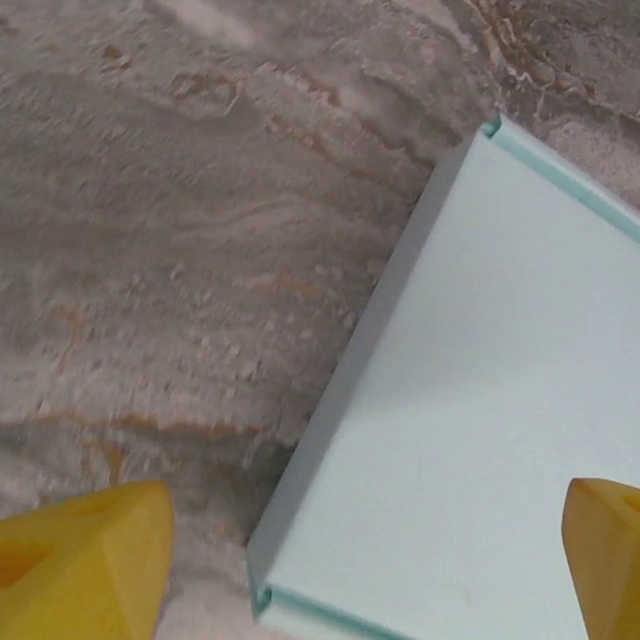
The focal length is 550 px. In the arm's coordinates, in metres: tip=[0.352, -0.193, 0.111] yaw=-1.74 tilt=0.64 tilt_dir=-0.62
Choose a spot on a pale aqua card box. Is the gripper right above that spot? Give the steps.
Pale aqua card box: pixel (540, 342)
Spot straight below the gripper: (298, 460)
Offset right in the image ≈ 0.072 m
Offset up in the image ≈ 0.033 m
Image right, in the arm's axes = (cos(yaw), sin(yaw)) = (cos(-1.74), sin(-1.74)) = (-0.168, -0.986)
Image up, in the arm's axes = (-sin(yaw), cos(yaw)) = (0.986, -0.168)
Move = offset right × image right + offset up × image up = 0.072 × (-0.168, -0.986) + 0.033 × (0.986, -0.168) = (0.020, -0.077) m
Goal = tip + move = (0.352, -0.193) + (0.020, -0.077) = (0.372, -0.270) m
Length of the move = √(0.020² + (-0.077)²) = 0.080 m
Lined up (within 0.02 m)? 0.080 ≥ 0.02, so no
